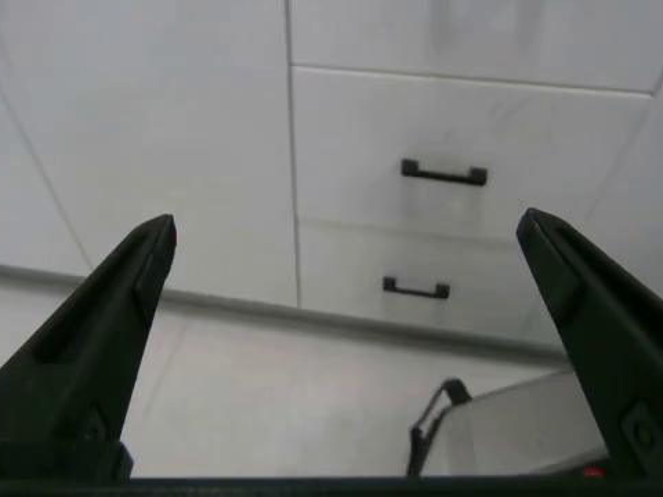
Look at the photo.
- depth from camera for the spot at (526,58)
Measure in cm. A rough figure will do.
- About 45 centimetres.
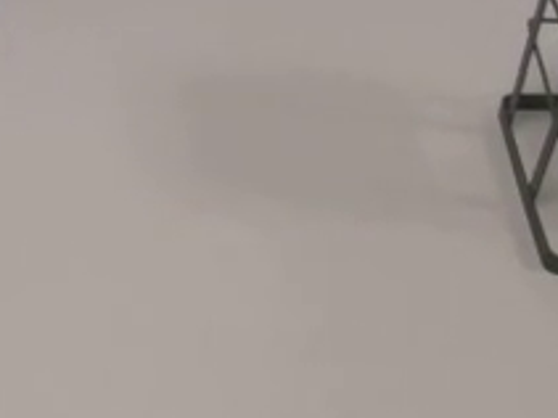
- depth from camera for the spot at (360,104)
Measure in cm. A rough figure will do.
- About 55 centimetres.
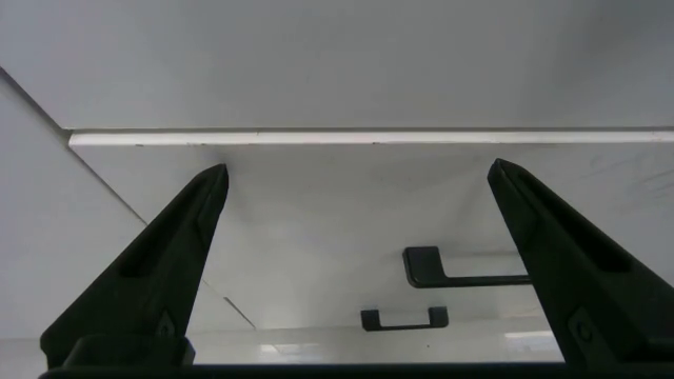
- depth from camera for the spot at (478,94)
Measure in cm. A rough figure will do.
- About 11 centimetres.
